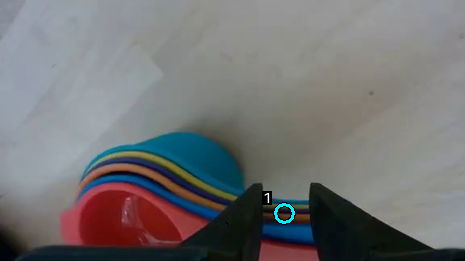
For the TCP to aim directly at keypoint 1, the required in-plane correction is 0.0 inches left and 0.3 inches down.
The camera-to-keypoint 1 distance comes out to 4.2 inches.
